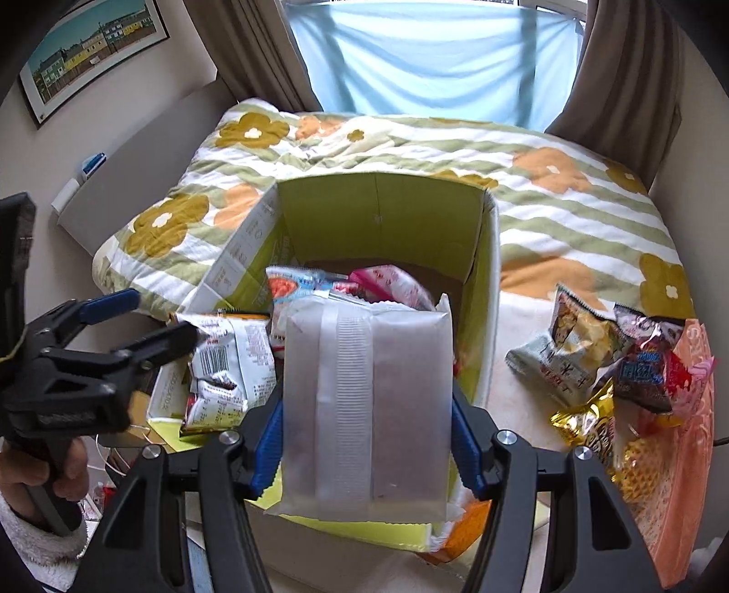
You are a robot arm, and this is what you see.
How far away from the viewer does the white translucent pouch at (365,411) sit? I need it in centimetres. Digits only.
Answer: 9.5
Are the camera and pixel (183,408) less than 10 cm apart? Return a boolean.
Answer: False
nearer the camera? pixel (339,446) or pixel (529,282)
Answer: pixel (339,446)
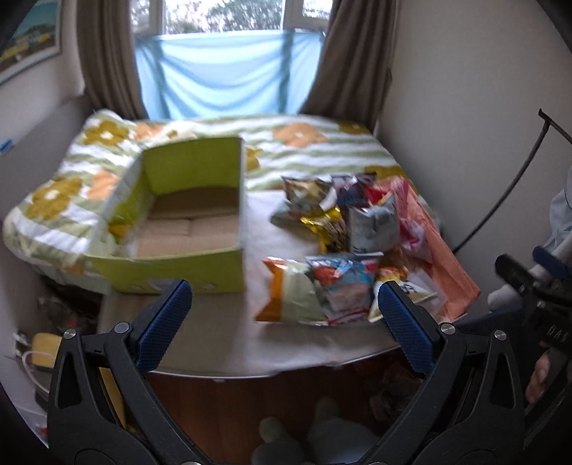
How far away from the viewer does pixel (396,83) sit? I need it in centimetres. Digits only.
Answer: 105.2
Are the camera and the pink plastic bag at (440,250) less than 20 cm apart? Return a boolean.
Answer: False
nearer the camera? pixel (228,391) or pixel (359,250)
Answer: pixel (359,250)
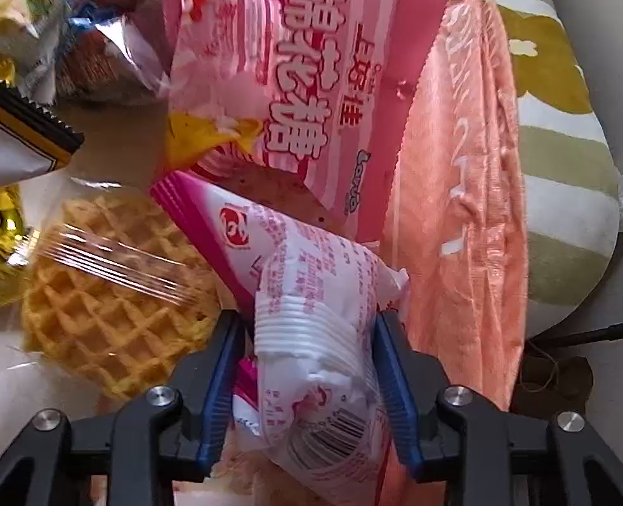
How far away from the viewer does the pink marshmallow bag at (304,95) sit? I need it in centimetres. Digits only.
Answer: 12.0
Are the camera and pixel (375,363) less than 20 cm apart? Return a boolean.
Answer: True
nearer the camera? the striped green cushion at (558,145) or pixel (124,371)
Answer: pixel (124,371)
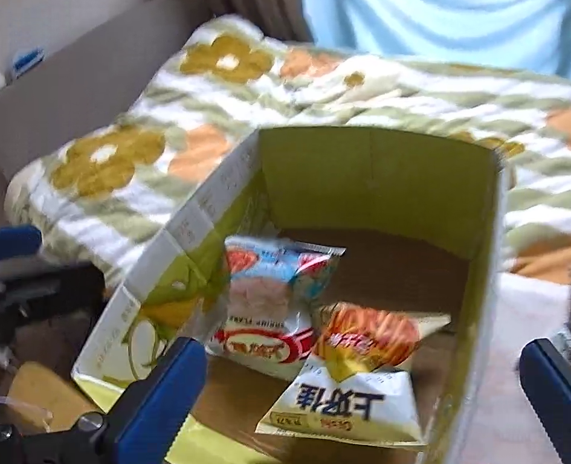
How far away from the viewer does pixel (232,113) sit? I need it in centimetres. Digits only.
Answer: 93.4
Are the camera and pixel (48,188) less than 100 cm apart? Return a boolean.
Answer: True
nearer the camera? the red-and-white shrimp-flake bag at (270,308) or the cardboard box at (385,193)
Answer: red-and-white shrimp-flake bag
